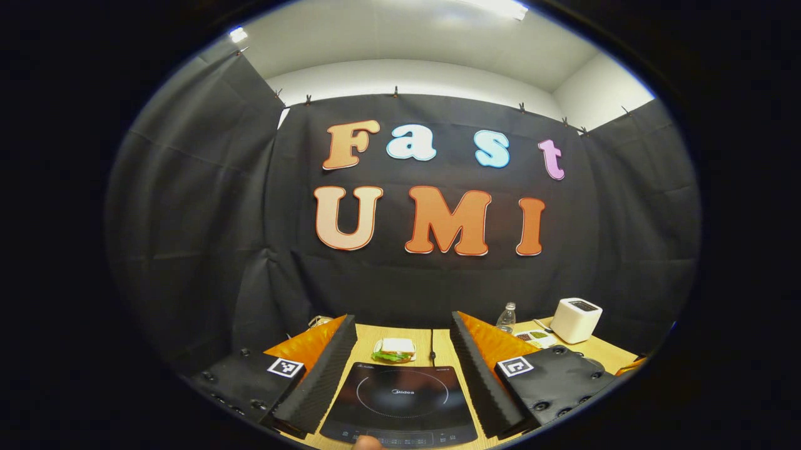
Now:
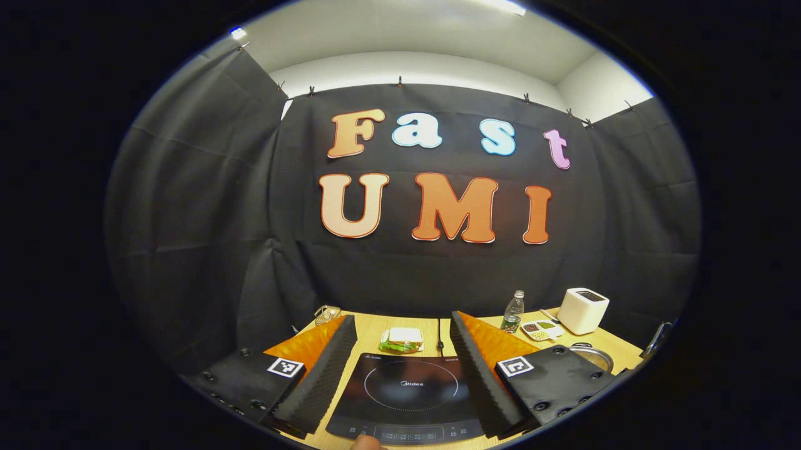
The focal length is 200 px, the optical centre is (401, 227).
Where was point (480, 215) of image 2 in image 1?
[474, 228]
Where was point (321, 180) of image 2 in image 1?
[316, 192]
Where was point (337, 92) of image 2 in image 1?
[334, 101]
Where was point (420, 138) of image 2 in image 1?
[414, 150]
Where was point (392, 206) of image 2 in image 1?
[386, 219]
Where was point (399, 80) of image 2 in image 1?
[395, 90]
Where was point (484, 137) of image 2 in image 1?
[478, 149]
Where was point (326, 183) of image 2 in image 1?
[321, 195]
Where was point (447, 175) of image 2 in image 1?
[440, 188]
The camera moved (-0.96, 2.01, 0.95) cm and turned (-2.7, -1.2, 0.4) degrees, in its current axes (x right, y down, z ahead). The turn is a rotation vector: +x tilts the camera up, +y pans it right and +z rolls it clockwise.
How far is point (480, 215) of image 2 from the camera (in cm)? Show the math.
Match in image 1: (474, 228)
Lens distortion: small
Corrected for the turn = (474, 228) rotated by (2.7, 1.2, -0.4) degrees = (479, 218)
Disparity in y = 218 - 215 = 3 px, too small to triangulate
Depth: about 74.5 cm
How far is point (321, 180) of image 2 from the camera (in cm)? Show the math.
Match in image 1: (316, 192)
Lens distortion: too large to triangulate
Depth: about 77.5 cm
